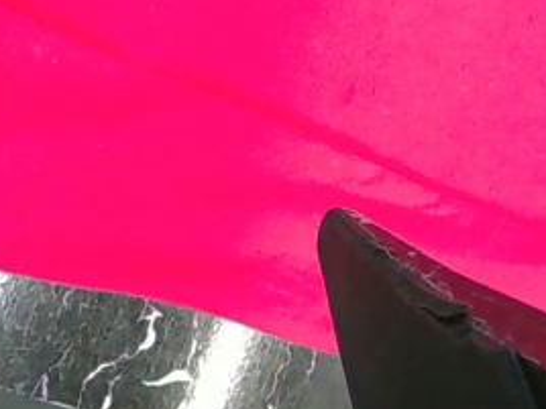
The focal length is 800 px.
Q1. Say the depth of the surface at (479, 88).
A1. 16.0in

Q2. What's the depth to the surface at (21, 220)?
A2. 12.1in

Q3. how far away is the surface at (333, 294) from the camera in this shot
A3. 5.8in

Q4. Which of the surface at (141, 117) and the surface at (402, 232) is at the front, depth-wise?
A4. The surface at (141, 117)

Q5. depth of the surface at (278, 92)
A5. 13.9in

